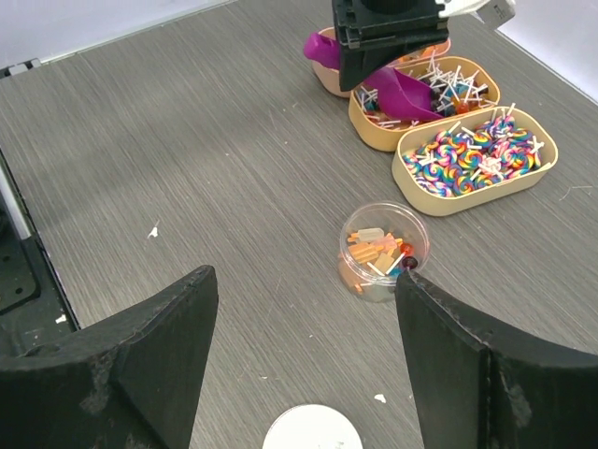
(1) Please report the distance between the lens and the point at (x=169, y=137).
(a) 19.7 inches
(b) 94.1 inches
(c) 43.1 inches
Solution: (a) 19.7 inches
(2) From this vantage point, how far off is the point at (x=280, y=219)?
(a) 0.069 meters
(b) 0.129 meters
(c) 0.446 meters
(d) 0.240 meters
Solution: (c) 0.446 meters
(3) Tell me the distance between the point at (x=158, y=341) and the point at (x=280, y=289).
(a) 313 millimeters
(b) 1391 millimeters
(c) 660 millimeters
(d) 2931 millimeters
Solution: (a) 313 millimeters
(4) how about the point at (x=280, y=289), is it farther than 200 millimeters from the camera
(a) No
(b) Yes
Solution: (b) Yes
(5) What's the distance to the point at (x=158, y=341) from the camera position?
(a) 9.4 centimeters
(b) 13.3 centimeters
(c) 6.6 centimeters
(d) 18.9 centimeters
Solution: (a) 9.4 centimeters
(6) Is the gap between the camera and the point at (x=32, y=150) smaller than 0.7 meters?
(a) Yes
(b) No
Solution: (a) Yes
